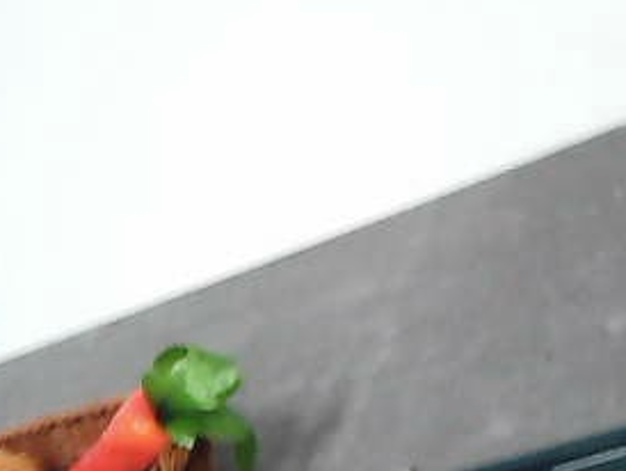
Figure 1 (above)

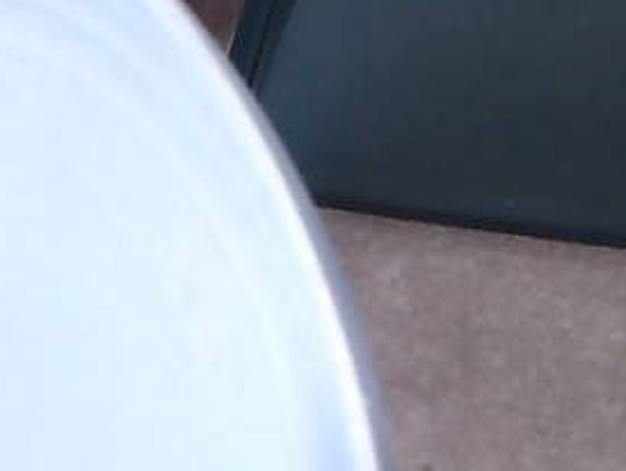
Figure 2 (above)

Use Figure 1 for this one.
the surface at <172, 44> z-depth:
80.5 cm
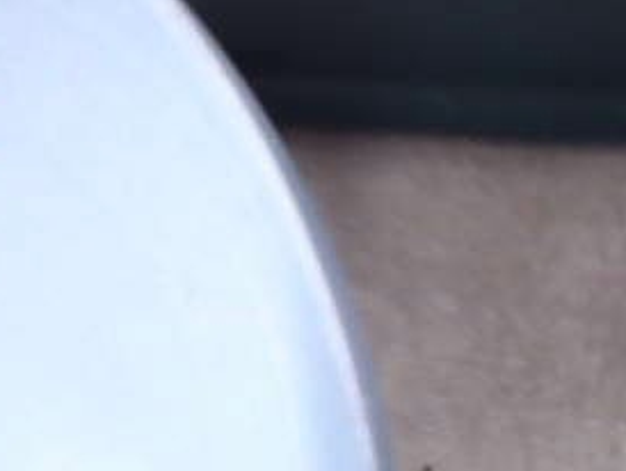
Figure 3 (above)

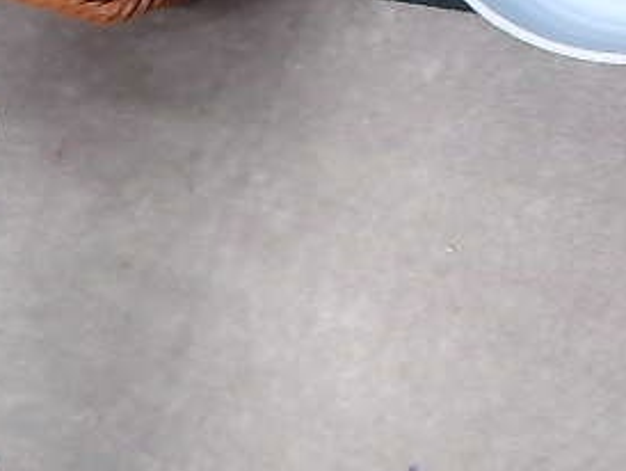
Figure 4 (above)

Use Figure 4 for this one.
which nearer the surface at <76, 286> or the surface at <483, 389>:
the surface at <483, 389>
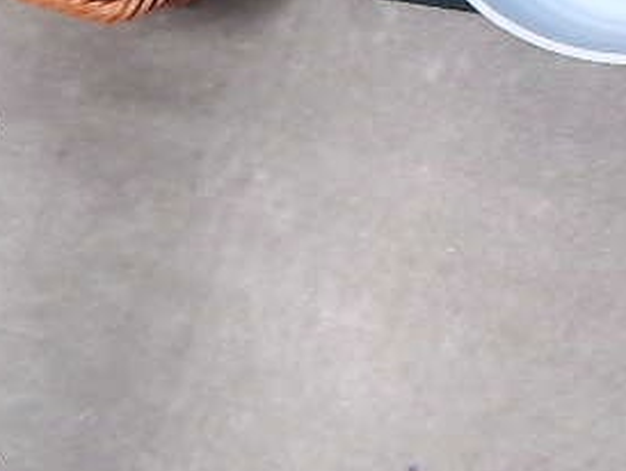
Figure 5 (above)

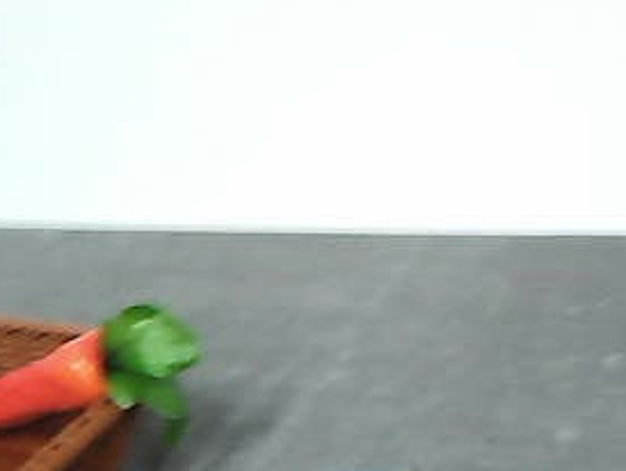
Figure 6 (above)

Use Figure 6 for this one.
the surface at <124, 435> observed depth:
54.1 cm
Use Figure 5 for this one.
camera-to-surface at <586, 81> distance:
37.9 cm
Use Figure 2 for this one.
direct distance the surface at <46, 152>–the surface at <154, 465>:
5.2 cm
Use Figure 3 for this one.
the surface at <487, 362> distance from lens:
27.3 cm
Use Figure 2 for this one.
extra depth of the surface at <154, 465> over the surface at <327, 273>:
5.0 cm
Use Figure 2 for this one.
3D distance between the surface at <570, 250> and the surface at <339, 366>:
25.0 cm
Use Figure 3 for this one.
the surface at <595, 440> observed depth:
25.7 cm
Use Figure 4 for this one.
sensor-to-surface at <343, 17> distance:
43.1 cm
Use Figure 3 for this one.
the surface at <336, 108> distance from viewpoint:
29.8 cm
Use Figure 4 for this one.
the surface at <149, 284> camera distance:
44.0 cm
